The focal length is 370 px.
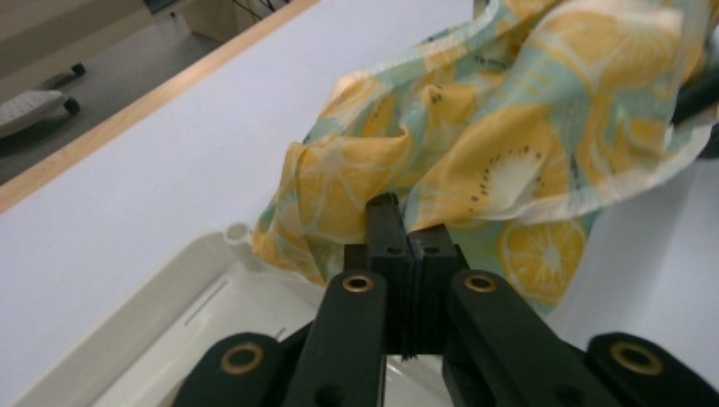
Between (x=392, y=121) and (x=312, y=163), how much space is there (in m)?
0.04

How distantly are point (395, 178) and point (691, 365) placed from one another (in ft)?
0.61

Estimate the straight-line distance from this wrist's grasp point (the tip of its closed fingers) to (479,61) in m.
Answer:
0.06

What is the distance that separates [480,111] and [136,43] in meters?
2.27

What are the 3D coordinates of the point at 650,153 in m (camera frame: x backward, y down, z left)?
(-0.112, -0.015, -0.090)

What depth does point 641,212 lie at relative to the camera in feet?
0.76

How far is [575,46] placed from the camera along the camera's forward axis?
93 millimetres

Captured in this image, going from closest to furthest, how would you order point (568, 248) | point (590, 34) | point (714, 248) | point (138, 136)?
1. point (590, 34)
2. point (568, 248)
3. point (714, 248)
4. point (138, 136)

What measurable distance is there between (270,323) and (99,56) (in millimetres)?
2178

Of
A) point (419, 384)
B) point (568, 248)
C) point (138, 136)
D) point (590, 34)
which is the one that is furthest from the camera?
point (138, 136)

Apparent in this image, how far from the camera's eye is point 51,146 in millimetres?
1390

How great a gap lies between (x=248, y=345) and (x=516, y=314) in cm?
4.5

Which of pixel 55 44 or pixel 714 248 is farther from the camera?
pixel 55 44

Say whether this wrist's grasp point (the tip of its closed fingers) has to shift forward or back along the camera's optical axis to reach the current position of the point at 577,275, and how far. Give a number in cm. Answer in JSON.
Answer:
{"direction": "forward", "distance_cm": 10.1}

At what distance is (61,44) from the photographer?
110.3 centimetres

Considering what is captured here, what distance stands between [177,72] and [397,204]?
5.915 ft

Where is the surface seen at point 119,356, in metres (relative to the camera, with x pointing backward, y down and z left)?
(-0.210, 0.089, 0.137)

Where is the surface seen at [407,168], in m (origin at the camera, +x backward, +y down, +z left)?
(-0.108, -0.010, -0.015)

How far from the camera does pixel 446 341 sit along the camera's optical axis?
79 millimetres

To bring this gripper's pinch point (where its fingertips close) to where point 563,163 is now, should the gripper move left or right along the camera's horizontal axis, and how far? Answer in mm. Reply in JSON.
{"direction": "right", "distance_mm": 47}

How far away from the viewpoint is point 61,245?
0.939 feet

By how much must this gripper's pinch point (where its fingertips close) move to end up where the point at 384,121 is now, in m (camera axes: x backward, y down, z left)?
(-0.011, -0.034, 0.002)

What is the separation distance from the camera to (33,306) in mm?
254

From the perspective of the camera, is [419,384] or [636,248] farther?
[636,248]

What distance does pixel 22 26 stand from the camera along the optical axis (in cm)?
102.1

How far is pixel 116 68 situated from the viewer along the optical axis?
1722 millimetres

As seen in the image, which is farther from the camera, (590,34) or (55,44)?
(55,44)
